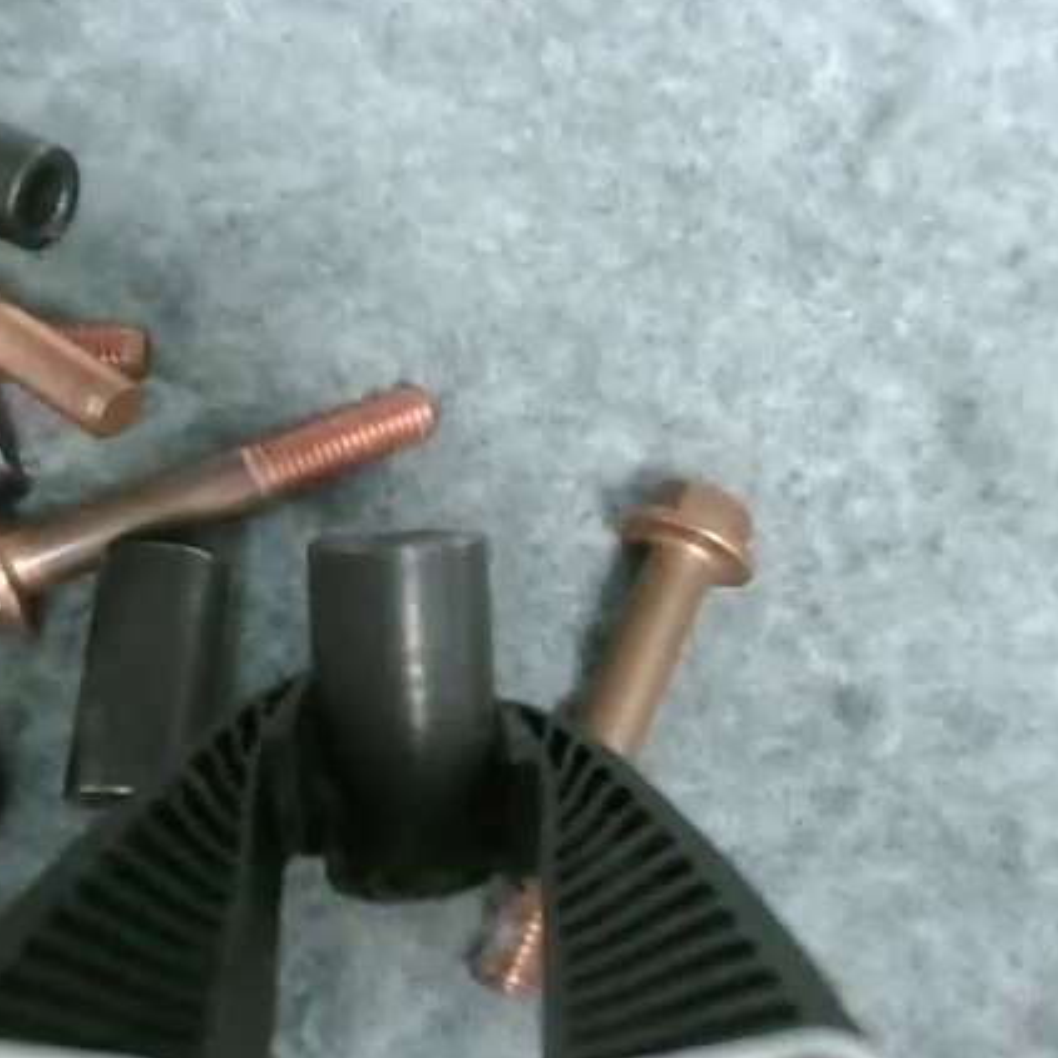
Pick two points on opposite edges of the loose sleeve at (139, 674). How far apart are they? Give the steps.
True size ≈ 2.0 cm
Endpoints: (84, 666), (233, 688)
Apparent size = sqrt((233 - 84)^2 + (688 - 666)^2) = 151 px
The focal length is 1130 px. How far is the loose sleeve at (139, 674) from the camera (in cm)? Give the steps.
Distance = focal length * true size / apparent size = 1130 * 2.0 / 151 = 15.0 cm
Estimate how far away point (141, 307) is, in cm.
18.2
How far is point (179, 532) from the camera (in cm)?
16.4
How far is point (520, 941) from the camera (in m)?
0.142
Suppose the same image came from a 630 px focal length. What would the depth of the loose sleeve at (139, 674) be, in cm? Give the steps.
Distance = focal length * true size / apparent size = 630 * 2.0 / 151 = 8.3 cm
